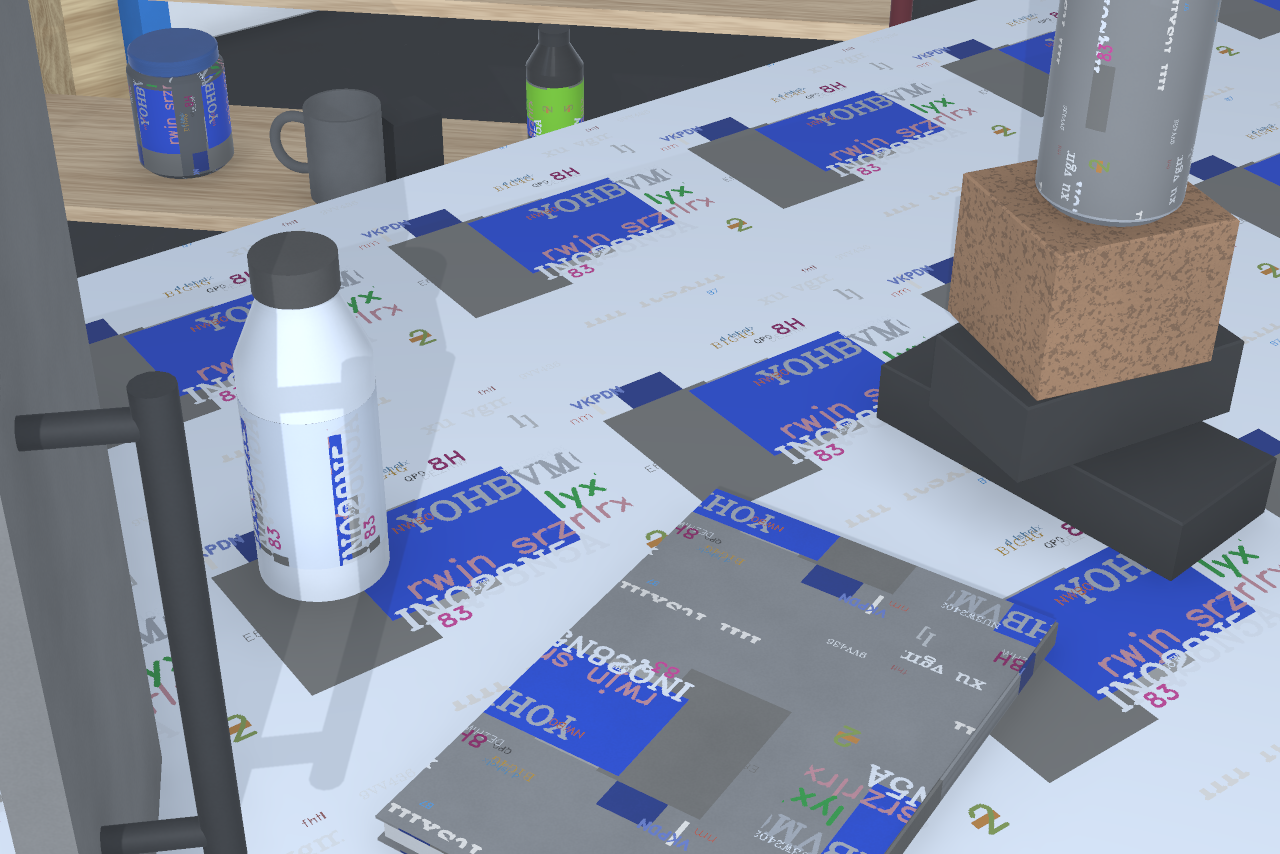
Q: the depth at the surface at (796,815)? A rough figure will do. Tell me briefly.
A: That's 62cm.
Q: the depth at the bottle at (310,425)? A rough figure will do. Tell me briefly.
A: That's 67cm.
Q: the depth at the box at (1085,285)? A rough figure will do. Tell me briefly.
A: That's 70cm.
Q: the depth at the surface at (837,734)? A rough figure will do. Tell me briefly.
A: That's 65cm.
